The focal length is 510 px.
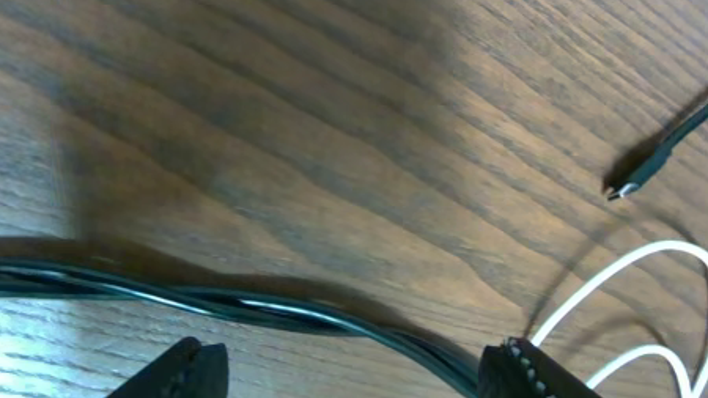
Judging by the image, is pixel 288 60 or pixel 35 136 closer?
pixel 35 136

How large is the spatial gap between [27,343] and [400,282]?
0.323 ft

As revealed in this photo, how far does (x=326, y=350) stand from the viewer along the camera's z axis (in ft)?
0.493

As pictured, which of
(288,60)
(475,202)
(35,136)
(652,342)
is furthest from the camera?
(652,342)

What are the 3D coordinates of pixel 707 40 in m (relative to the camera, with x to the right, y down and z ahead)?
(0.140, -0.063, 0.199)

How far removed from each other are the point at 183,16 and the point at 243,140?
0.033m

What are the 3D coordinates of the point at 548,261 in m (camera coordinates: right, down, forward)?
(0.068, 0.022, 0.180)

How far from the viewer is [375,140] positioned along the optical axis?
148mm

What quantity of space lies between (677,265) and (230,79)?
191mm

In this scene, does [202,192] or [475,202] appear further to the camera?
[475,202]

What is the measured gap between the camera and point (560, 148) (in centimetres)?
17.6

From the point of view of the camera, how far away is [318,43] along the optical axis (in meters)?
0.138

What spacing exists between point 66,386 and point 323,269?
7.0 centimetres

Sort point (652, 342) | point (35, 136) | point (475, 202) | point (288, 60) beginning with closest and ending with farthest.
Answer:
1. point (35, 136)
2. point (288, 60)
3. point (475, 202)
4. point (652, 342)

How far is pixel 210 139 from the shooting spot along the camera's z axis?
13.0cm

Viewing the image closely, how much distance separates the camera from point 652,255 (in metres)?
0.201

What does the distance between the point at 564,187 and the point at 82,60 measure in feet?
0.499

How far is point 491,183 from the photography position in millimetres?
166

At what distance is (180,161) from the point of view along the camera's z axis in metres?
0.128

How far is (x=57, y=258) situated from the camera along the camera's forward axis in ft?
0.393

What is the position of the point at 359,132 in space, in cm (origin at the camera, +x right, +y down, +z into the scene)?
(0.2, -1.9, 14.6)

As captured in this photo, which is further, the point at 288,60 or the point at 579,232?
the point at 579,232

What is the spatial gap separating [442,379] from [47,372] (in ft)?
0.370
